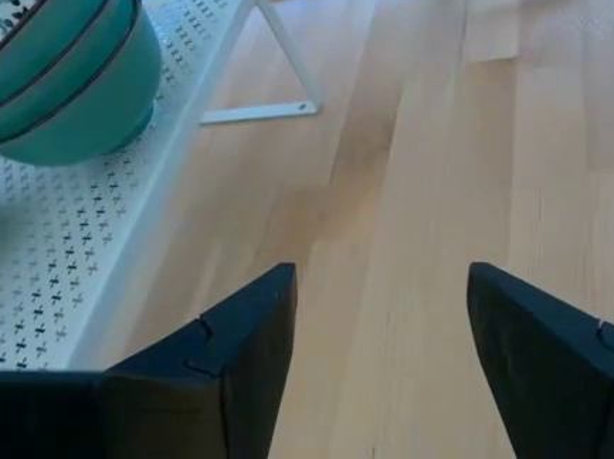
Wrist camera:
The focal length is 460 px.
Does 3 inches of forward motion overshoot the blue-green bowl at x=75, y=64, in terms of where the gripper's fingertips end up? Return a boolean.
False
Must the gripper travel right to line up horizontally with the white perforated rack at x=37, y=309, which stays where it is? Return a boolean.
False
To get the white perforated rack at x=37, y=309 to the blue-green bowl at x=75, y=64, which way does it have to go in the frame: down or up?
Up
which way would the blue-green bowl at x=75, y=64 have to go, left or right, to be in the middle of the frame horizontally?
Right
